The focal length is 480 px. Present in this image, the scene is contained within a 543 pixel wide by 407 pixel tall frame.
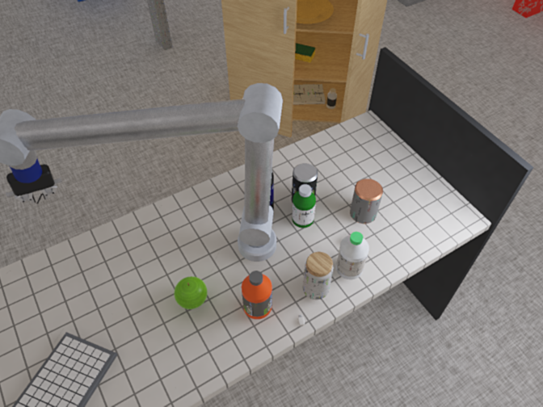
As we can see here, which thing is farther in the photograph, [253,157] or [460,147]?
[460,147]

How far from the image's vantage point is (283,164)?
4.709 feet

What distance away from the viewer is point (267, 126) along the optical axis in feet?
2.86

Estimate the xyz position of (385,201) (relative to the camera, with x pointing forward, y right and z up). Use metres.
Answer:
(1.348, 0.320, 0.006)

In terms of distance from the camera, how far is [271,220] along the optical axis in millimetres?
1174

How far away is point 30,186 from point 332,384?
3.669 feet

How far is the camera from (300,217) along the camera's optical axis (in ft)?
4.13

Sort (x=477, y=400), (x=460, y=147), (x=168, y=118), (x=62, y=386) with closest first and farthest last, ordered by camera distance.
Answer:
1. (x=168, y=118)
2. (x=62, y=386)
3. (x=460, y=147)
4. (x=477, y=400)

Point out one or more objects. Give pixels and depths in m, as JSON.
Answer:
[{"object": "can", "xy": [366, 200], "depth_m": 1.217}, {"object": "bottle", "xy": [352, 256], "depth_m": 1.118}, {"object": "jar", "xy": [317, 275], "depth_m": 1.071}]

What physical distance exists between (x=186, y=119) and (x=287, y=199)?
20.47 inches

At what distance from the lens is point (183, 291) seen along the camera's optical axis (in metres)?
1.10

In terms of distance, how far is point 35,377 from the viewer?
3.426ft

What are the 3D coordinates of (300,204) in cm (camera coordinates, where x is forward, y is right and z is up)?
(122.1, 7.5, -0.3)

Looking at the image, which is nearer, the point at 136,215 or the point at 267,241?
the point at 267,241

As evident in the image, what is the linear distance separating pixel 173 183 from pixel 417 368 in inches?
49.96

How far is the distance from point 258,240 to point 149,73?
1.82 meters

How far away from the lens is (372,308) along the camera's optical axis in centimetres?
180.7

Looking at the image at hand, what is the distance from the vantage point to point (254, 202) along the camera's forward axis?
1069 millimetres
